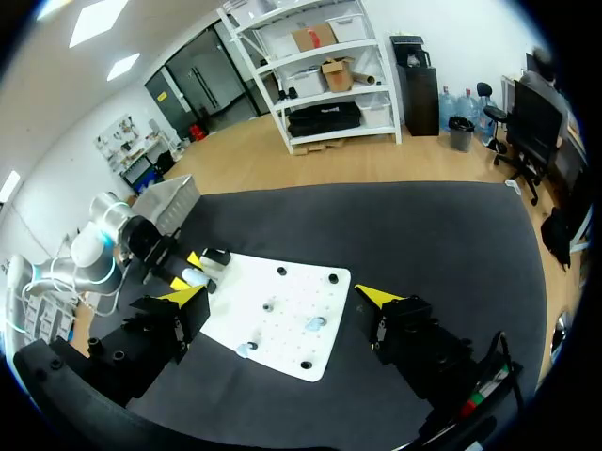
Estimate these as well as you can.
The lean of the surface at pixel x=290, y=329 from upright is 89 deg.
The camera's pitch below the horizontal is 47 deg.
